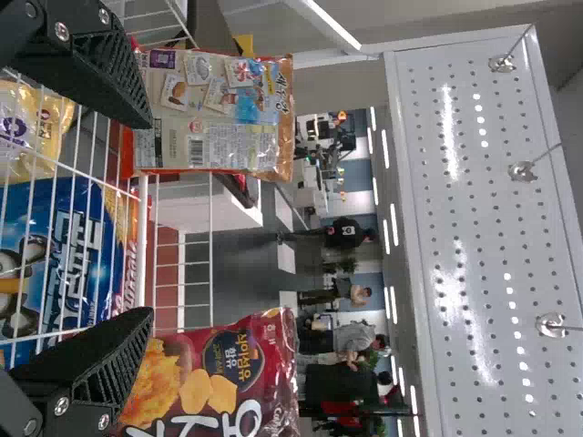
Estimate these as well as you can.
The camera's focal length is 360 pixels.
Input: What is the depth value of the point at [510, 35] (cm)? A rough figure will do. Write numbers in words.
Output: forty-six centimetres
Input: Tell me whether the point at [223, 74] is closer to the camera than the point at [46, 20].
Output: no
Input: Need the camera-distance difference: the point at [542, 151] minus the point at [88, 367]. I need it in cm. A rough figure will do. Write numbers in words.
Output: thirty centimetres
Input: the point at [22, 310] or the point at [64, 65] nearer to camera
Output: the point at [64, 65]
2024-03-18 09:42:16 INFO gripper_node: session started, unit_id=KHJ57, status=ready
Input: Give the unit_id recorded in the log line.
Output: KHJ57
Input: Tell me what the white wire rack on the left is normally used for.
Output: It is normally used for holding and displaying goods such as packaged snacks.
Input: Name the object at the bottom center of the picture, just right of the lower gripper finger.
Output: It is a red snack bag with pictures of food and Korean writing on it.
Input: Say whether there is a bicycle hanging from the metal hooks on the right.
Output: No, the hooks on the right have no bicycle on them.
